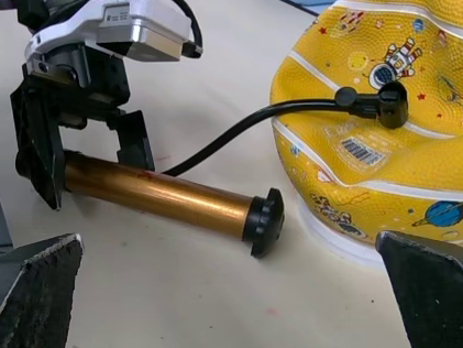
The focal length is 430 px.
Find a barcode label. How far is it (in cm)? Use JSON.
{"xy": [354, 145], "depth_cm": 27.2}
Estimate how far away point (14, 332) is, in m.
0.067
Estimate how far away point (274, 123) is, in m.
0.289
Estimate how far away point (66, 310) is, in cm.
9.1
